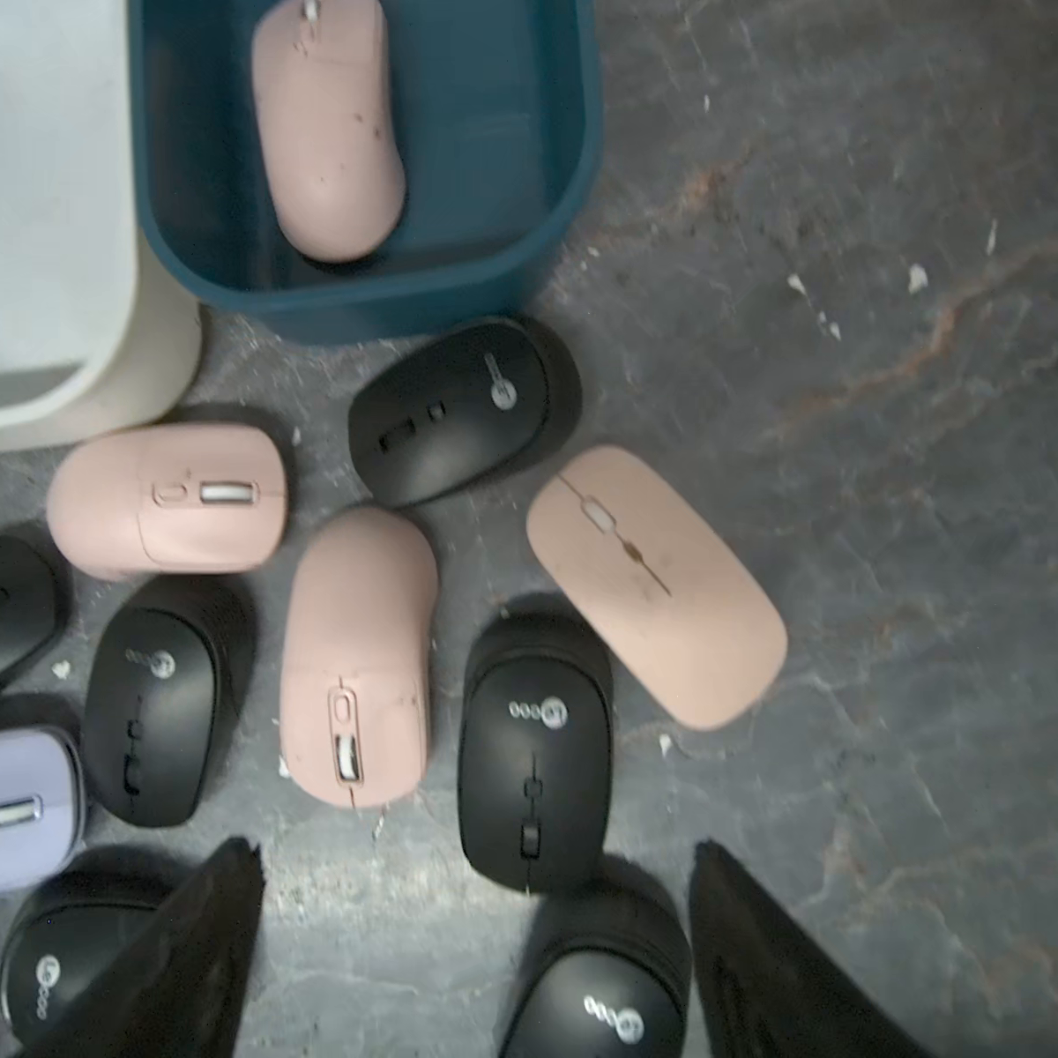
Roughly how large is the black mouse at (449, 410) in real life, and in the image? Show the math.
Real size ≈ 9.7 cm
Edge pixels: (349, 446), (575, 367)
Size in pixels = √((575 - 349)² + (446 - 367)²) = 239 px
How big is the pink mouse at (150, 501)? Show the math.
Real size ≈ 9.8 cm
Edge pixels: (47, 508), (285, 493)
Size in pixels = √((285 - 47)² + (508 - 493)²) = 238 px
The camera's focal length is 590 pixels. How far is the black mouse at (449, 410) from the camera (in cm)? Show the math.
Distance = focal length × real size / size in pixels = 590 × 9.7 / 239 = 23.9 cm
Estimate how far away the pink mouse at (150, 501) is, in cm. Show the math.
Distance = focal length × real size / size in pixels = 590 × 9.8 / 238 = 24.3 cm
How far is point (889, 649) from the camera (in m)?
0.234
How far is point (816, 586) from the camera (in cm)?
23.8
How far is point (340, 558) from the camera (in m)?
0.231
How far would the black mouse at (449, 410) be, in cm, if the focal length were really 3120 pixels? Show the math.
Distance = focal length × real size / size in pixels = 3120 × 9.7 / 239 = 126.6 cm
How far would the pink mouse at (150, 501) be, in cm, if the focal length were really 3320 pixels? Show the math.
Distance = focal length × real size / size in pixels = 3320 × 9.8 / 238 = 136.7 cm
